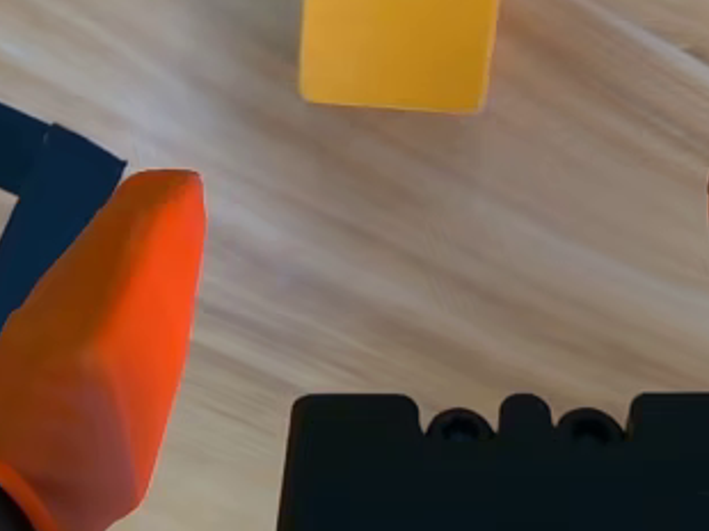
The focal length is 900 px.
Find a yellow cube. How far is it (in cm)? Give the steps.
Pixel: (401, 5)
Edges: (301, 0), (497, 21)
Apparent size = sqrt((497 - 301)^2 + (21 - 0)^2) = 197 px
Real size: about 3.9 cm
Distance from the camera = focal length * real size / apparent size = 900 * 3.9 / 197 = 17.8 cm
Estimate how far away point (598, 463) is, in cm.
7.6
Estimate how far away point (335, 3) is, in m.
0.18
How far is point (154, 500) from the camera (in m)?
0.24
